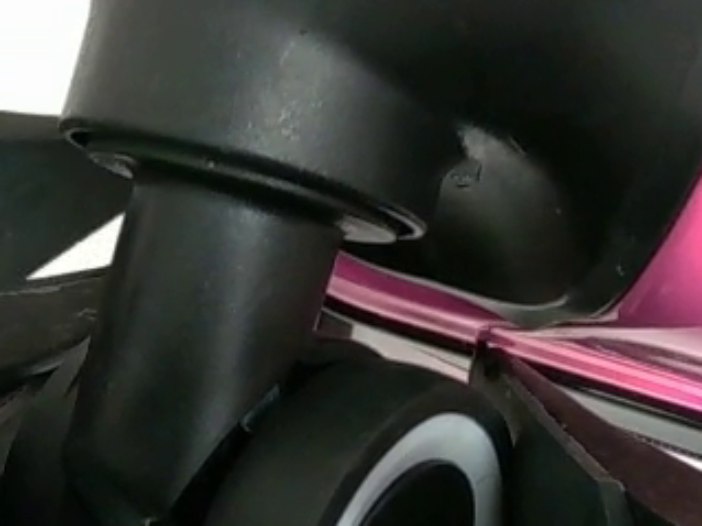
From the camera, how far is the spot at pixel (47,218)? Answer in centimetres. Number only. 19.2
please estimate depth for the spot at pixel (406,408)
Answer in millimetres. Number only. 97
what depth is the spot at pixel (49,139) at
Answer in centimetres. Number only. 17.8
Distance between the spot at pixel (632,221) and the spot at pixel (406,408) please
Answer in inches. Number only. 1.3
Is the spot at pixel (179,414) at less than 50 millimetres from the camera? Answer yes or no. no
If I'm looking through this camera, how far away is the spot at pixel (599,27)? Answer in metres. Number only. 0.090
